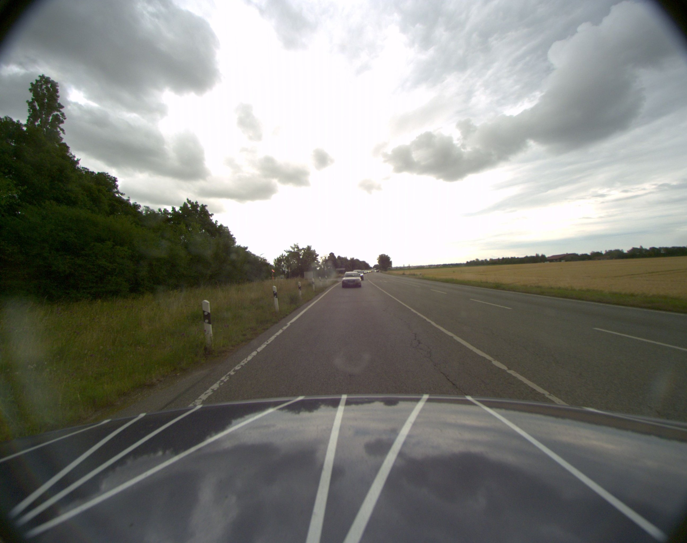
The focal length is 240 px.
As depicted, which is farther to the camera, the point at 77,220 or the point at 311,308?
the point at 77,220

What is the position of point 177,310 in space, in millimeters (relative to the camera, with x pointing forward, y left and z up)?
(9799, 6799, -1469)

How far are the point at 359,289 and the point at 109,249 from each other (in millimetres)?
15970

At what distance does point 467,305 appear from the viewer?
33.9ft

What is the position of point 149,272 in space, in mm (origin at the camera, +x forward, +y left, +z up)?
(15766, 12799, 100)

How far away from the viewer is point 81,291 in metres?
12.4

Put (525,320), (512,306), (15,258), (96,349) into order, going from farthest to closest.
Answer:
(15,258)
(512,306)
(525,320)
(96,349)

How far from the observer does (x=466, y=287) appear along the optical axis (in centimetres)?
1929

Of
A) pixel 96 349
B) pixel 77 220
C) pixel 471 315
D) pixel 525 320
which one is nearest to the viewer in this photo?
pixel 96 349

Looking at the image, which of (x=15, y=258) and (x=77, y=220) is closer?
(x=15, y=258)

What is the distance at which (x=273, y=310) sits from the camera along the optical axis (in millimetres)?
9875

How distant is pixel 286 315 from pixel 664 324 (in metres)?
11.0

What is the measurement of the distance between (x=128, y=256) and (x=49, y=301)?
12.2 ft

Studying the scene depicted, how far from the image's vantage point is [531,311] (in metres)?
8.71

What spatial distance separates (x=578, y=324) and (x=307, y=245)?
6980cm

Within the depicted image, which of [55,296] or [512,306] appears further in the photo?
[55,296]

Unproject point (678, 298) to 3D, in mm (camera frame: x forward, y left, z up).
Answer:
(10146, -14050, -1011)

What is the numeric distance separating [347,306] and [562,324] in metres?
7.48

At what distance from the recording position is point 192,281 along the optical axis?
65.1 feet

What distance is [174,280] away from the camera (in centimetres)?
1825

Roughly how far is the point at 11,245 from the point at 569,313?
74.0ft

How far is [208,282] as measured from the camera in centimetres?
2213

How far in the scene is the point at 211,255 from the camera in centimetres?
2265
